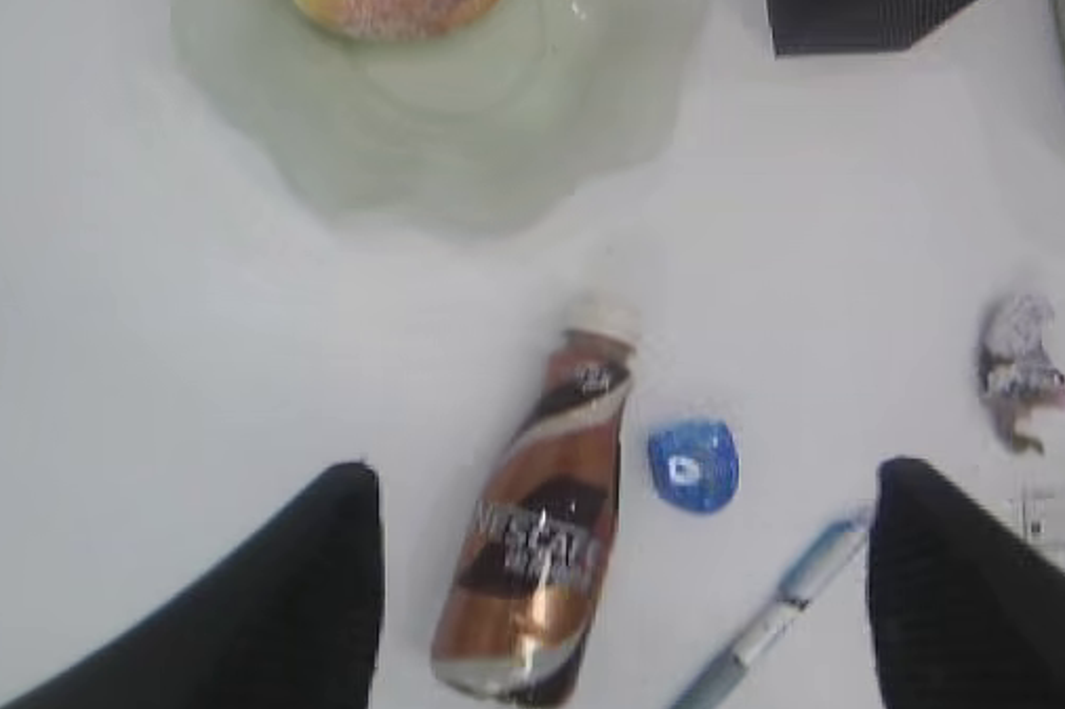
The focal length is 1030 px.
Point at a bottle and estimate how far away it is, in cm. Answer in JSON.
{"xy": [512, 632], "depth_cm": 38.0}
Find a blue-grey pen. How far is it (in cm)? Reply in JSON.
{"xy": [840, 543], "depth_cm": 46.4}
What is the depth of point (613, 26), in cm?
47.1
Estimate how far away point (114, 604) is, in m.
0.407
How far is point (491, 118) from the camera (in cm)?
46.7
